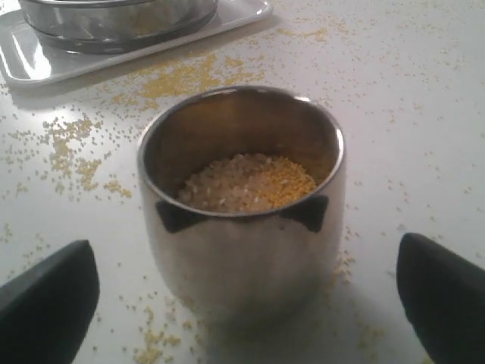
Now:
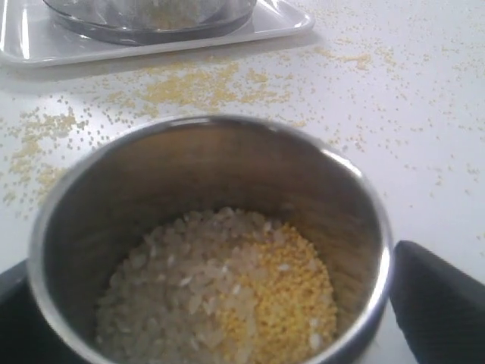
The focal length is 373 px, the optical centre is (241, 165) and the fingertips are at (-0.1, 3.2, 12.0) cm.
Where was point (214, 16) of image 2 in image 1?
[186, 16]
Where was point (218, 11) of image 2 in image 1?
[188, 11]
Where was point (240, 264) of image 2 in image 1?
[256, 185]
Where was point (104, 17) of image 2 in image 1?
[90, 32]
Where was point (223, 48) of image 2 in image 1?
[198, 43]
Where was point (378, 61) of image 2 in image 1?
[333, 32]
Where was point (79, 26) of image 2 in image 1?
[67, 44]
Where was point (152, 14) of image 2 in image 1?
[132, 23]
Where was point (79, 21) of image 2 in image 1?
[66, 39]
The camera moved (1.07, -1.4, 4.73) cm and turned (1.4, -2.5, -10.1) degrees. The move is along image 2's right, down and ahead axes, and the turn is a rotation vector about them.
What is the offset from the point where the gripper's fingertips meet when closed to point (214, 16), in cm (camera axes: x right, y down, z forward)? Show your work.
Match in image 1: (186, 16)
Lens distortion: small
Without the rotation = (186, 16) rotated by (-1.4, 2.5, 10.1) degrees = (229, 21)
Disparity in x = 229 - 214 = 15 px
Pixels from centre = 229 - 241 = -12 px
Depth = (focal length * move right - pixels from centre * move ahead) / disparity = (373 * 1.07 - (-12) * 4.73) / 15 = (399.11 - (-56.76)) / 15 = 455.87 / 15 = 30.4 cm
Right of the camera = (x - centre x) * depth / focal length = (214 - 241) * 30.4 / 373 = -2.2 cm
Down from the camera = (y - centre y) * depth / focal length = (16 - 165) * 30.4 / 373 = -12.1 cm
Offset = (right, down, depth) - fingertips = (-2.2, -12.1, 30.4) - (-0.1, 3.2, 12.0) = (-2.1, -15.3, 18.4) cm
Between the fingers? no
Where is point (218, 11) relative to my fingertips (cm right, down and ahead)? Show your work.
Match in image 1: (188, 11)
Lens distortion: small, but the point shifts too little to triangulate reliably
Depth by eye ~ 31.5 cm
Right of the camera = (x - centre x) * depth / focal length = (218 - 241) * 31.5 / 373 = -1.9 cm
Down from the camera = (y - centre y) * depth / focal length = (11 - 165) * 31.5 / 373 = -13.0 cm
Offset = (right, down, depth) - fingertips = (-1.9, -13.0, 31.5) - (-0.1, 3.2, 12.0) = (-1.8, -16.2, 19.5) cm
Between the fingers? no
